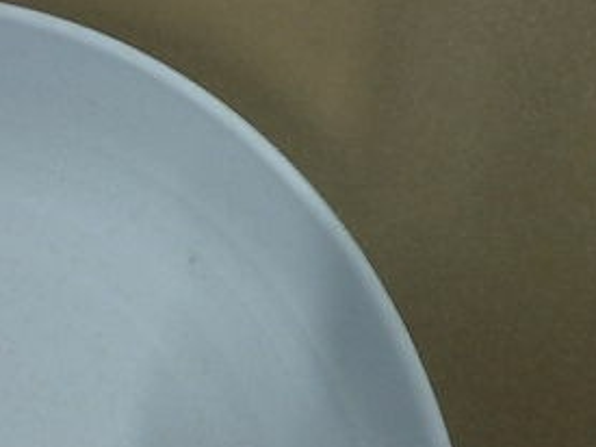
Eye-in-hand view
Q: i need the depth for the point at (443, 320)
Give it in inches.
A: 7 in
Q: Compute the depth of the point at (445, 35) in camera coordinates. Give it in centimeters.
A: 20 cm
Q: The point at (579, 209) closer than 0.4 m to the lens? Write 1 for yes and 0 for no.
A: 1
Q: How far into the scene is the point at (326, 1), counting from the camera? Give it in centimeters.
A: 20 cm
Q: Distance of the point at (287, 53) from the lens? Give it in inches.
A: 8 in
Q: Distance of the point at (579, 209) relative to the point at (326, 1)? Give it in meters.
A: 0.07 m
